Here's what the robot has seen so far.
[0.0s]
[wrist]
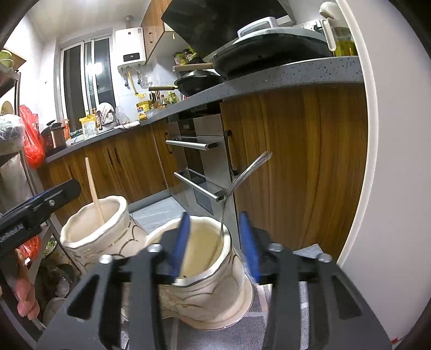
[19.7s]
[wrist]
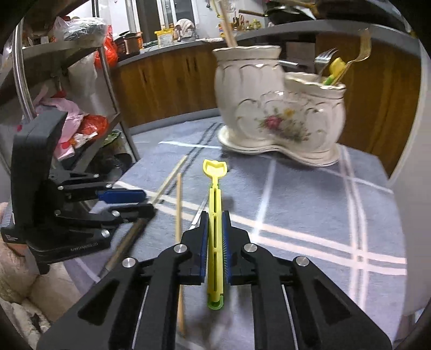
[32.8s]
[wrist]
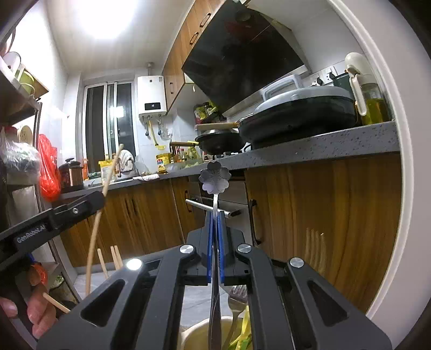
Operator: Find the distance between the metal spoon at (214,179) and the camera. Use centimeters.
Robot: 14.1 cm
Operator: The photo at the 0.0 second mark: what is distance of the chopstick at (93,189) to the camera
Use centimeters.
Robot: 15.3 cm
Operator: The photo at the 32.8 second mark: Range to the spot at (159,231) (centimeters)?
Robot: 141.3 cm
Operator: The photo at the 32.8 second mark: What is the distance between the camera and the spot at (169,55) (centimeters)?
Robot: 154.1 cm
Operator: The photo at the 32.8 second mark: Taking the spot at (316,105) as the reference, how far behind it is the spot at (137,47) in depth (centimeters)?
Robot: 115.5 cm
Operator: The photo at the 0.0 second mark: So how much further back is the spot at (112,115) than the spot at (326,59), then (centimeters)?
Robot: 132.0 cm
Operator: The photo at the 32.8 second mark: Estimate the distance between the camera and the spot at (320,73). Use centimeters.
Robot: 61.8 cm
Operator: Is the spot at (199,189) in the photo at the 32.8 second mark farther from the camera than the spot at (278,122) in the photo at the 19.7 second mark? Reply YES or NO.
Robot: YES
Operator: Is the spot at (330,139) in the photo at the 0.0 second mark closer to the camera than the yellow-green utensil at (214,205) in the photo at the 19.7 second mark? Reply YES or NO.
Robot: NO
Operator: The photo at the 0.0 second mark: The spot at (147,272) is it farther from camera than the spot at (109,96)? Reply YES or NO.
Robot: NO
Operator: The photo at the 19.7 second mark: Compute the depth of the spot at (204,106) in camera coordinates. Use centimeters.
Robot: 153.3 cm
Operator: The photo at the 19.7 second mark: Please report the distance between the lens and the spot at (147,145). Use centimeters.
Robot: 137.6 cm
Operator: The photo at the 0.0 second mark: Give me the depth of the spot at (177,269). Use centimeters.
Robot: 7.5 cm
